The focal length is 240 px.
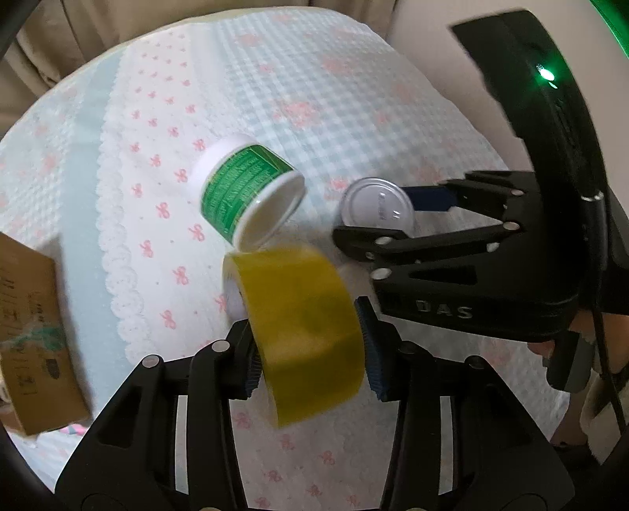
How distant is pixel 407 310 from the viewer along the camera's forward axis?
0.261ft

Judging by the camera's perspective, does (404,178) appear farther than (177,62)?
No

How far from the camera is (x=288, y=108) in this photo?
0.229 metres

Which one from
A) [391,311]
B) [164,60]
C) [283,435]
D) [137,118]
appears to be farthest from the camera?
[164,60]

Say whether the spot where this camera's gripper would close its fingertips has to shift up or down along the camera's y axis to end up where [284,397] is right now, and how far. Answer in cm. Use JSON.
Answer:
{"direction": "down", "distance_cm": 2.1}

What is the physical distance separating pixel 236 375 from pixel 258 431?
0.390ft

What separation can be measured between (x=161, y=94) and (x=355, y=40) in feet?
1.099

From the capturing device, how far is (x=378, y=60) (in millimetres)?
300

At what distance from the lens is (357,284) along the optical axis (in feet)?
0.577

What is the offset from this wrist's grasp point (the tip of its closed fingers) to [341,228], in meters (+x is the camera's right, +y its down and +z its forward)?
(0.016, -0.042, 0.006)

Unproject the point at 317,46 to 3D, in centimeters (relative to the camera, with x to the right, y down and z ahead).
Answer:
(0.8, -30.4, 28.7)

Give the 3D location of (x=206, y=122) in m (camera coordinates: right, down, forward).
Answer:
(-0.111, -0.124, 0.212)

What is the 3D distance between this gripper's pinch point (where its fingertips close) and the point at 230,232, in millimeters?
65

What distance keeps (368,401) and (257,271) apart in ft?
0.456

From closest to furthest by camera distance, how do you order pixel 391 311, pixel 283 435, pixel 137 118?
pixel 391 311
pixel 283 435
pixel 137 118

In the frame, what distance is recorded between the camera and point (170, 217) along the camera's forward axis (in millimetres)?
177

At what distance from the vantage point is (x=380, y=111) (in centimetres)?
24.7

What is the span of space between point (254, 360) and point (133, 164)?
0.229 metres

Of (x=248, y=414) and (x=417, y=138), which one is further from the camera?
(x=417, y=138)

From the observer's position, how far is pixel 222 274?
15.5 cm

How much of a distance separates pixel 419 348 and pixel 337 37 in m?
0.462

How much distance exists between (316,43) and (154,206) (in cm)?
34.0

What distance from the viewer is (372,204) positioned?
14.8cm

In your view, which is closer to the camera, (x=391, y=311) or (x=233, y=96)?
(x=391, y=311)

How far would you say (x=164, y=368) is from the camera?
6.3 cm

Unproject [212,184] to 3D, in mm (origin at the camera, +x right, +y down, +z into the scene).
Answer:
(-60, -34, 134)

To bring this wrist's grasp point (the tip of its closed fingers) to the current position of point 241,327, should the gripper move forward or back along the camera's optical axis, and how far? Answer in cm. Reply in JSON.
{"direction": "back", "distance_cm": 4.2}
